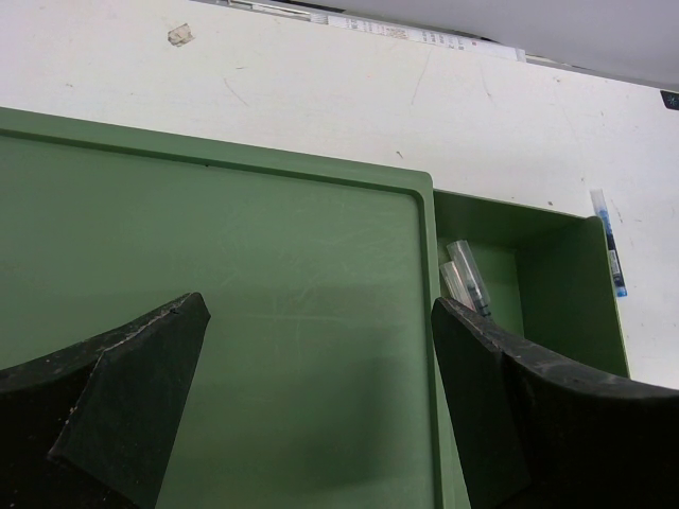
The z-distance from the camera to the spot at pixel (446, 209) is 23.1 cm.
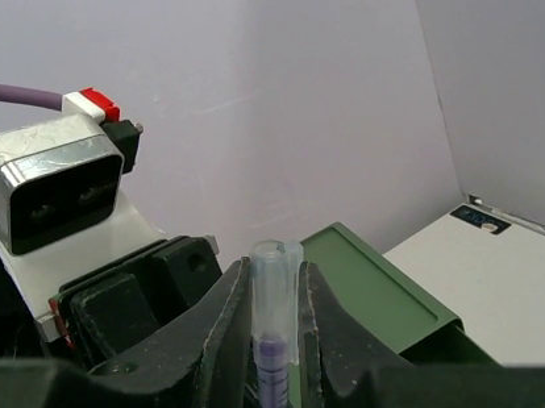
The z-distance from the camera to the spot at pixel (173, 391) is 5.8 cm.
